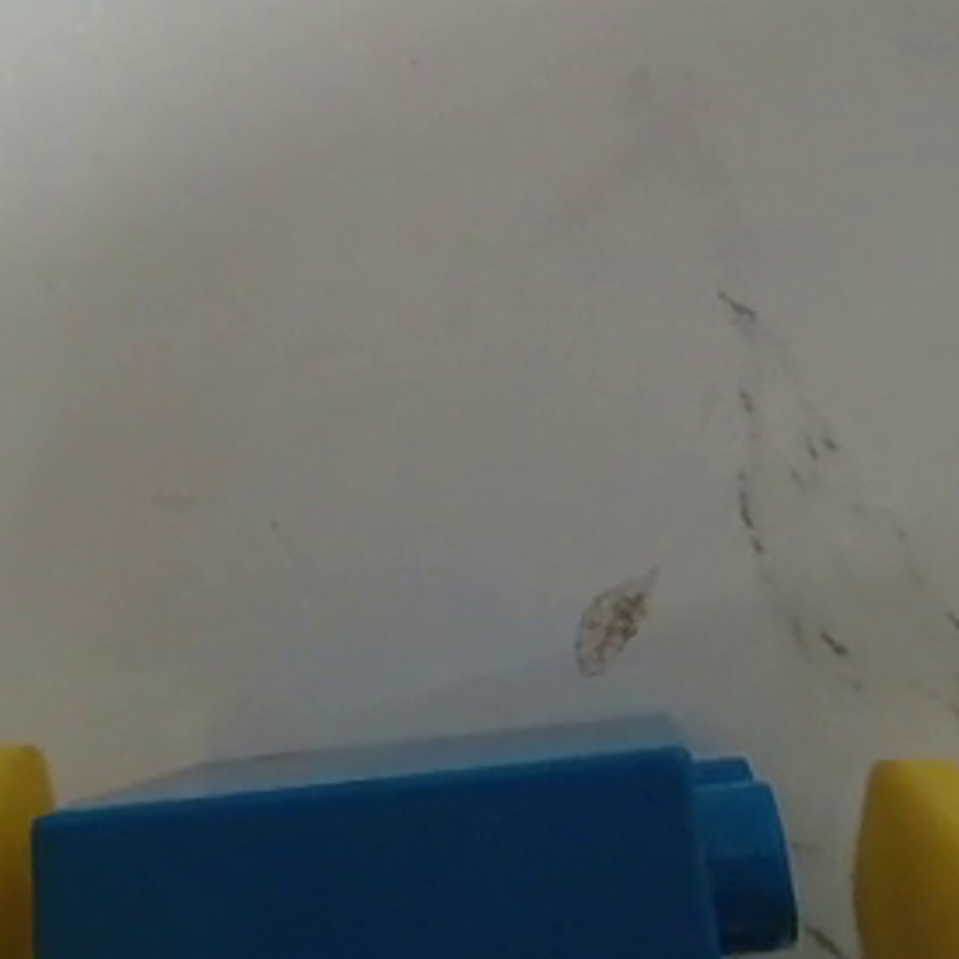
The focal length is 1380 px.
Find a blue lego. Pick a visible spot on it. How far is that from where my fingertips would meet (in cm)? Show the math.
Where the fingertips would meet: at (459, 826), depth ≈ 9.3 cm
Blue lego: at (383, 932), depth ≈ 7.6 cm
Ahead = object depth - fingertip depth = 7.6 - 9.3 = -1.7 cm
Right of the fingertips ≈ -0.4 cm
Down from the fingertips ≈ -0.1 cm
Total distance = sqrt(ahead^2 + right^2 + down^2) = sqrt((-1.7)^2 + (-0.4)^2 + (-0.1)^2) = 1.7 cm
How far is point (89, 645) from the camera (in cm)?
11.3
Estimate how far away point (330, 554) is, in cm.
11.2
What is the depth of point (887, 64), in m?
0.12
